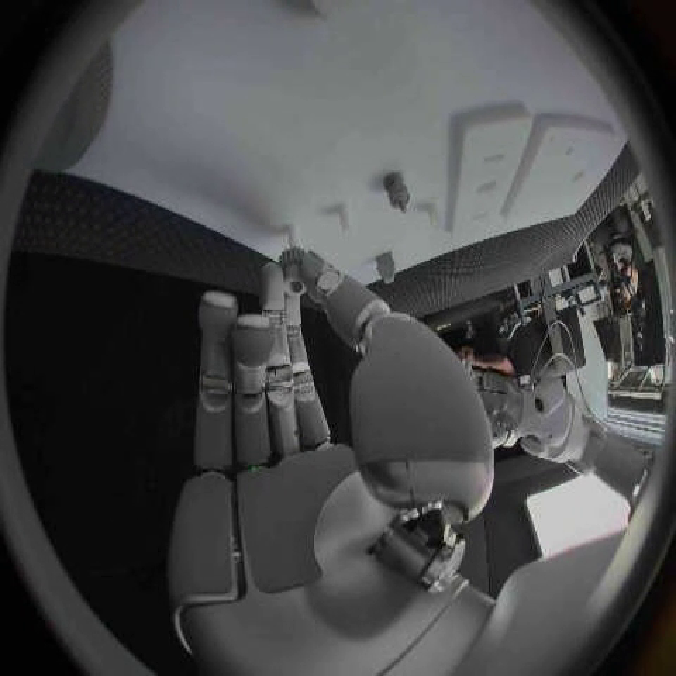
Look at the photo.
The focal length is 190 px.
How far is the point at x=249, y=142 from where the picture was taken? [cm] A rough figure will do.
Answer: 7 cm.
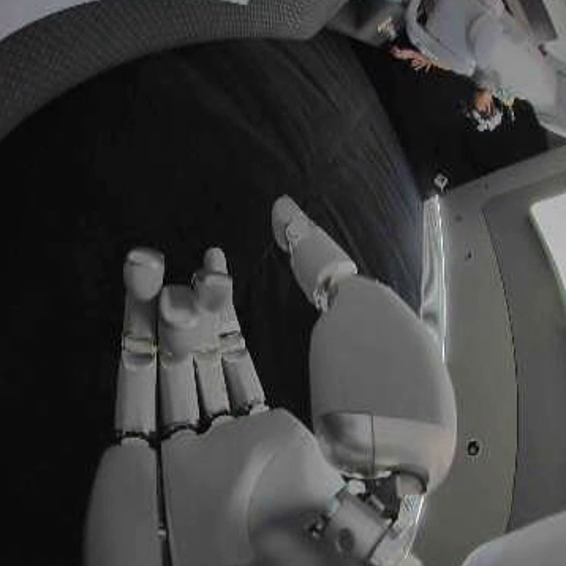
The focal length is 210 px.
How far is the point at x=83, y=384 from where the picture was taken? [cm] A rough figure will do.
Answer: 27 cm.
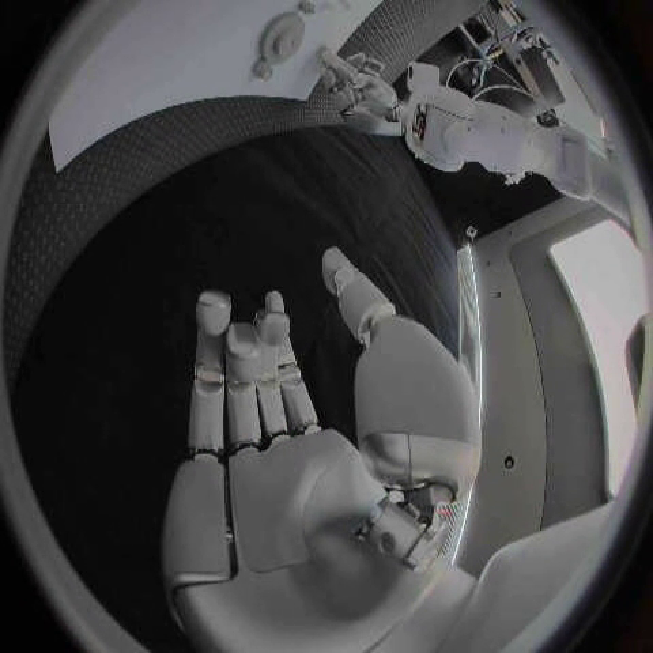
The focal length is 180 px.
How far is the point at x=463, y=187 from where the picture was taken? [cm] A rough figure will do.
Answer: 207 cm.
